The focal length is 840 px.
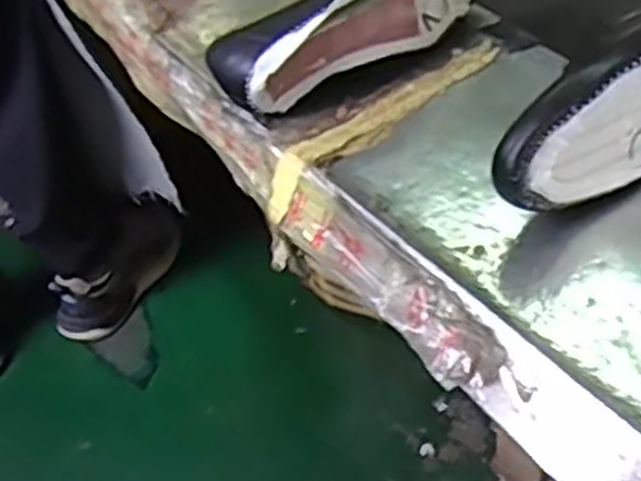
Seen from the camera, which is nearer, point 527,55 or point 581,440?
point 581,440

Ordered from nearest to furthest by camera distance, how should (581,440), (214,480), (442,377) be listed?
1. (581,440)
2. (442,377)
3. (214,480)

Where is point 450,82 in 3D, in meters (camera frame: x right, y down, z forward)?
(0.101, -0.122, 0.644)

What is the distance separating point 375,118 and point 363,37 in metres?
0.060

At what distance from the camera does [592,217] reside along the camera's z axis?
0.529 metres

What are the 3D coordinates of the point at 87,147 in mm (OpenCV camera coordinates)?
(-323, -130, 1221)

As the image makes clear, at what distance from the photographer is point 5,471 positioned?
1256mm

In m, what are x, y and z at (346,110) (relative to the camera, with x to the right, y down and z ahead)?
(0.020, -0.097, 0.633)

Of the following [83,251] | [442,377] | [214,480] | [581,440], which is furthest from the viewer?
[83,251]

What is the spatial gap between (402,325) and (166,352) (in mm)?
907

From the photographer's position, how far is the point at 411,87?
2.112 ft

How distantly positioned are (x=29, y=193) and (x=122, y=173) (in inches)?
5.53

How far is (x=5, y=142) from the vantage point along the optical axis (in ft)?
3.677

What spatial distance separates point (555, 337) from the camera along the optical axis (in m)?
0.464

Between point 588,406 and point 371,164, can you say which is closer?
point 588,406

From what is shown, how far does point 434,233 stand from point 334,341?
0.813 meters

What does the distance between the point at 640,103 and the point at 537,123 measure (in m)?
0.070

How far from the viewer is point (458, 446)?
118.3 centimetres

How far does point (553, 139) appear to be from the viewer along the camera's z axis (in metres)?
0.476

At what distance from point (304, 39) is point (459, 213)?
0.167 m

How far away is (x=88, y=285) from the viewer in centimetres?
137.4

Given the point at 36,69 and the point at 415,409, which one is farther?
the point at 415,409

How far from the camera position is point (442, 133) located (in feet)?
1.987
